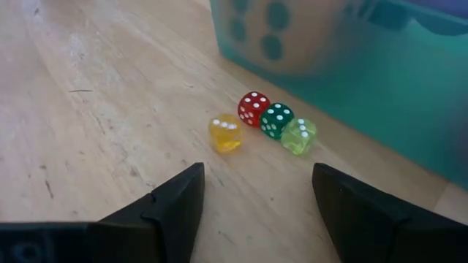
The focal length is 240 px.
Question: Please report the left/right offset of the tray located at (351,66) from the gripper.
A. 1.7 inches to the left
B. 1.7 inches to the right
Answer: B. 1.7 inches to the right

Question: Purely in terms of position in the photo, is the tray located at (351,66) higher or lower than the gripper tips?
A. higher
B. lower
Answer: A. higher

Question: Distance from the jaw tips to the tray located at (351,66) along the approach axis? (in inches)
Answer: 0.8 inches

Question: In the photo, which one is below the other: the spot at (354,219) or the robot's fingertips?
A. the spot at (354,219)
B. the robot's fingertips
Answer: A. the spot at (354,219)

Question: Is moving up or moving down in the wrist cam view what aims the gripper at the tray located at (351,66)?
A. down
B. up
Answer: B. up

